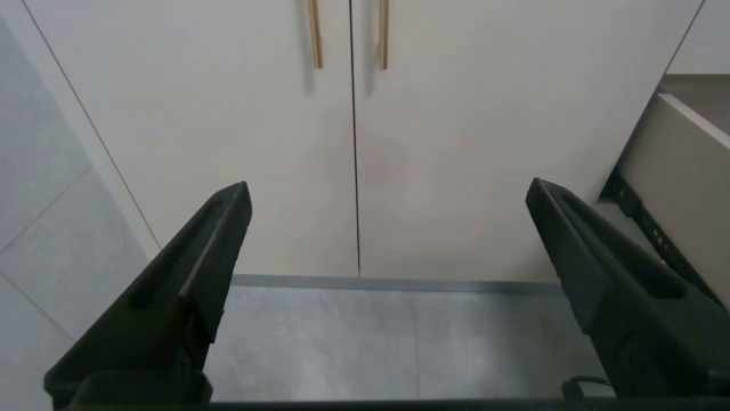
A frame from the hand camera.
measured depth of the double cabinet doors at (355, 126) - 22.0 in
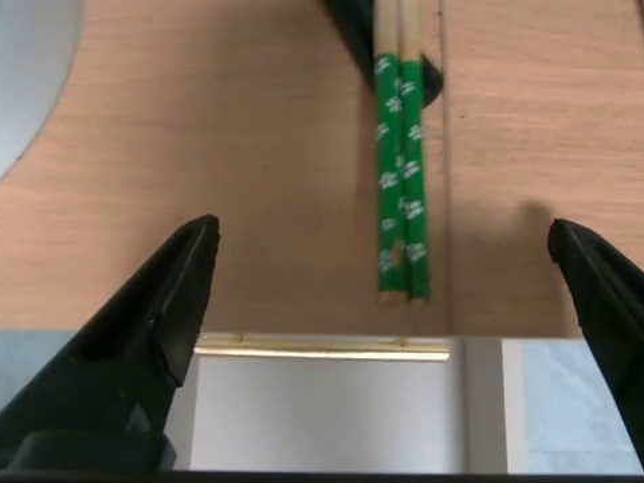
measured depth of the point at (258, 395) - 20.9 in
